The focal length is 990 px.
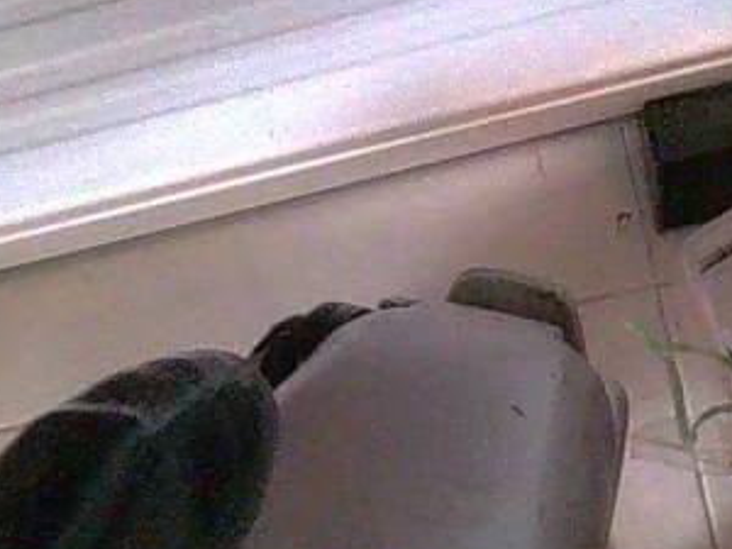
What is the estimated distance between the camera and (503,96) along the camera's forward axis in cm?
45.7

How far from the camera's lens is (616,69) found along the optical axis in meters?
0.461

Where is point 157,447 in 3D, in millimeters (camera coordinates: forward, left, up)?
(78, 16, -13)

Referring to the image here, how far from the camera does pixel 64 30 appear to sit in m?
0.468

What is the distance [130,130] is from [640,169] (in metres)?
0.253

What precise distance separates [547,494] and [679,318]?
393 millimetres

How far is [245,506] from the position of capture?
97 millimetres

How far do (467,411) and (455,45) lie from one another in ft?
1.072

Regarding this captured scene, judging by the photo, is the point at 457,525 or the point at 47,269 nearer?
the point at 457,525

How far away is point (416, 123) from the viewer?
47.6 centimetres

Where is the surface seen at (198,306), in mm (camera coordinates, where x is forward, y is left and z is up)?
(566, 90, -18)

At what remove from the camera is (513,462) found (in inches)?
5.62

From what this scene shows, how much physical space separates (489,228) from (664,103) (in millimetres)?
113

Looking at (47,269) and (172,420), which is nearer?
(172,420)

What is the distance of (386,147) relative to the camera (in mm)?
496

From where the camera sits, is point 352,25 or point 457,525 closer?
point 457,525

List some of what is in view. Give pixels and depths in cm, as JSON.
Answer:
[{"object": "floor", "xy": [552, 247], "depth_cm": 52.4}]

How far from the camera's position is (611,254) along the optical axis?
0.517m
